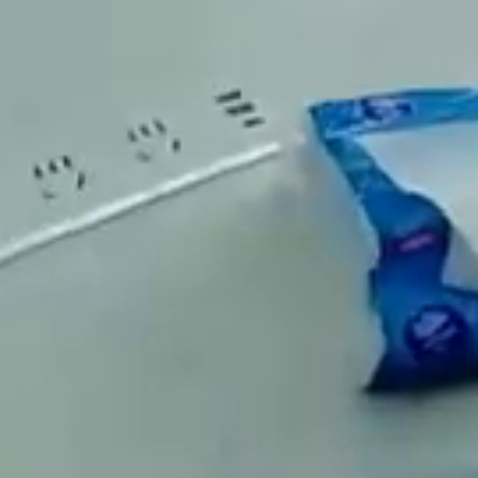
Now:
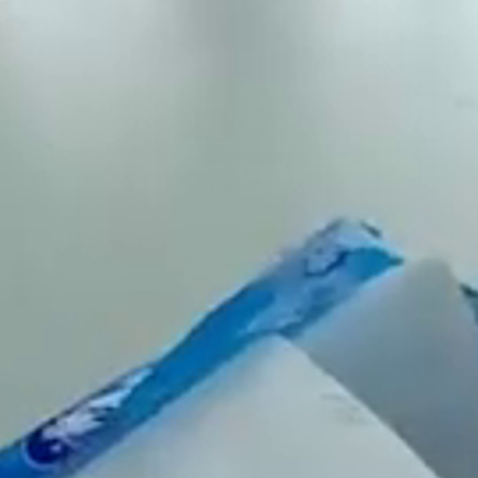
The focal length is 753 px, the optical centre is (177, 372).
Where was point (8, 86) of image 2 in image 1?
out of view
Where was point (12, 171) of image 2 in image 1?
out of view
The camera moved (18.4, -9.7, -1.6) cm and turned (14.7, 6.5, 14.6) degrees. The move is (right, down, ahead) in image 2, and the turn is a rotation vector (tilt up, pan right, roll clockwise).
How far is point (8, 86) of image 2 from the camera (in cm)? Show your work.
In image 1: out of view, so can't triangulate
Depth by eye ≈ 57.5 cm
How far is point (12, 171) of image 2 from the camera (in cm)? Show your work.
In image 1: out of view, so can't triangulate
Depth by eye ≈ 46.0 cm
